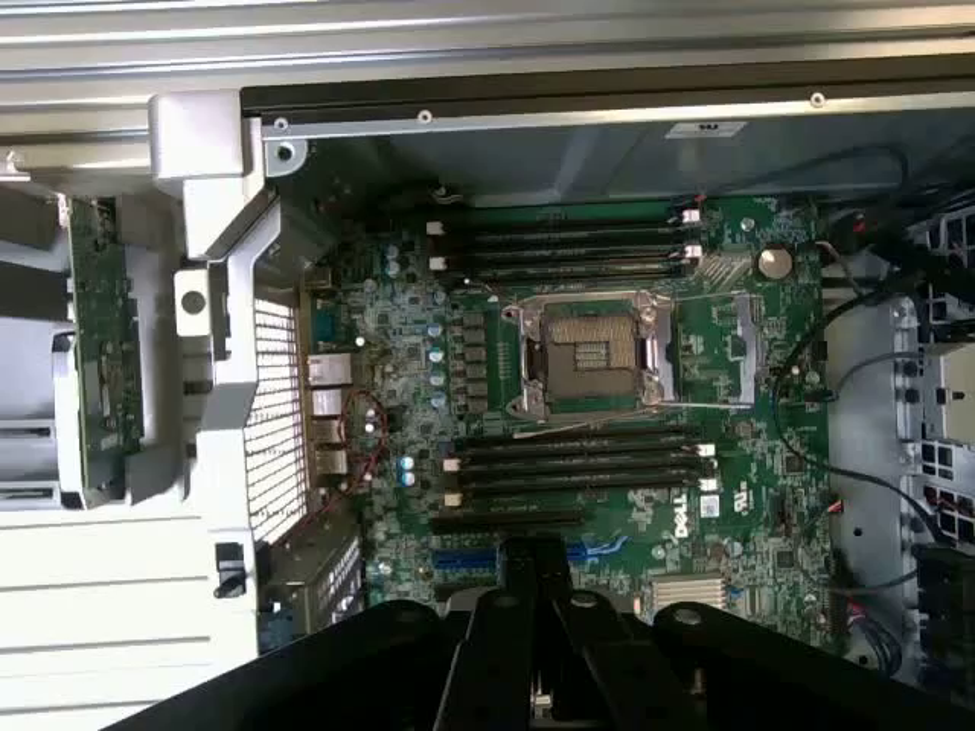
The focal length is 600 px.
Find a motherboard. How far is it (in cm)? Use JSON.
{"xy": [546, 369], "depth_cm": 35.6}
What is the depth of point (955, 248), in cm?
32.7
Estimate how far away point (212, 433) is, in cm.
20.9
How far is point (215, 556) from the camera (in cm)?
21.1
